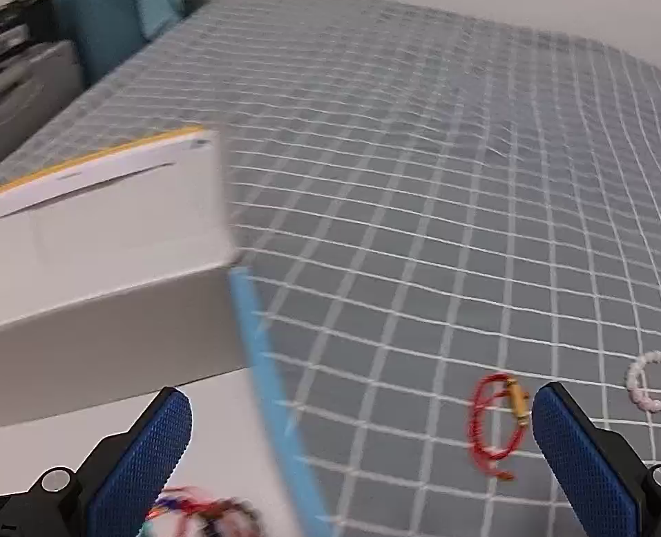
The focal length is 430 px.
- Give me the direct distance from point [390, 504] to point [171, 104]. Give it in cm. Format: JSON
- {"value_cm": 71.2}
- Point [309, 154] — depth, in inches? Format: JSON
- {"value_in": 22.2}
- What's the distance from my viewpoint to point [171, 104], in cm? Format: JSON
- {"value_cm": 69.2}
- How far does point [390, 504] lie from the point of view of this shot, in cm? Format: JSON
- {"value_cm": 25.4}
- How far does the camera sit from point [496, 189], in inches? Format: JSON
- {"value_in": 20.1}
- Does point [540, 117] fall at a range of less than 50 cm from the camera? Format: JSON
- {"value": false}
